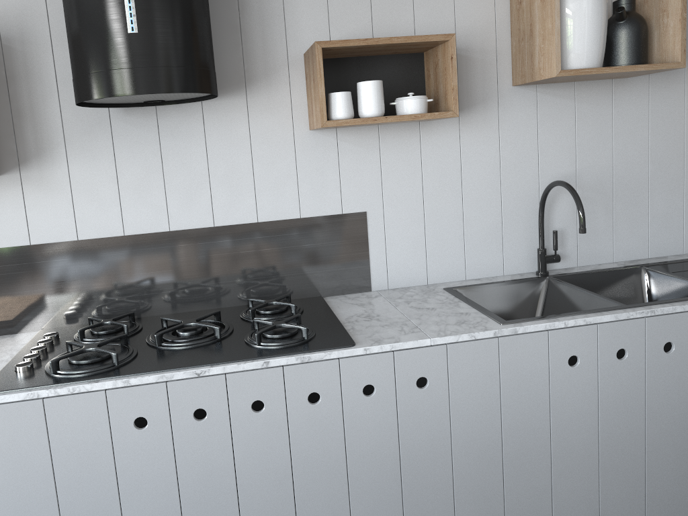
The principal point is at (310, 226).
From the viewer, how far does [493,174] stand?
2209 millimetres

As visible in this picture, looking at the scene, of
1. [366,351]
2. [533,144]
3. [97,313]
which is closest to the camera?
[366,351]

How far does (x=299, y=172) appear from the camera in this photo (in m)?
2.10

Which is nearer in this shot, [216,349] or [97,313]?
[216,349]

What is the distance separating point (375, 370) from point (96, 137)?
46.6 inches

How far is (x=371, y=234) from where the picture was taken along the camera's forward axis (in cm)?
217

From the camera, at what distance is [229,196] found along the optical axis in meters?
2.07

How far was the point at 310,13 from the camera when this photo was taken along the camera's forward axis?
2.03 metres

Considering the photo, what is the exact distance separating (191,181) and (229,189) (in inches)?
5.2

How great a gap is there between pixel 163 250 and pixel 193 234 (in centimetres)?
12

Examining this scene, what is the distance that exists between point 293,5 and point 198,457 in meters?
1.46

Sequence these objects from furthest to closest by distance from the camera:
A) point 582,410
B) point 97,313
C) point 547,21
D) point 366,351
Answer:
point 97,313 > point 547,21 > point 582,410 > point 366,351

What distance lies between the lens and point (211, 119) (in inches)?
79.9

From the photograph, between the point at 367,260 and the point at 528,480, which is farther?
the point at 367,260

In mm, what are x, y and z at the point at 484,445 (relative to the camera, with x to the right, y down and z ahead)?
(503, 631, 1707)

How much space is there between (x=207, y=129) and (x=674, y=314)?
5.15 ft

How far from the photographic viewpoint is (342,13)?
6.73ft

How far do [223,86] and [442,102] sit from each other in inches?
29.2

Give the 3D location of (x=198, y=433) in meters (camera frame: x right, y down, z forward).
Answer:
(-0.29, 0.55, 1.57)

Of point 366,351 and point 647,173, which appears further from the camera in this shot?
point 647,173

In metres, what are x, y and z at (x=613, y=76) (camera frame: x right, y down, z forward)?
(1.06, -0.53, 2.08)

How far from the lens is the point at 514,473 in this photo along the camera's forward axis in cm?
173

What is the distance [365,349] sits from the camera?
1614 millimetres
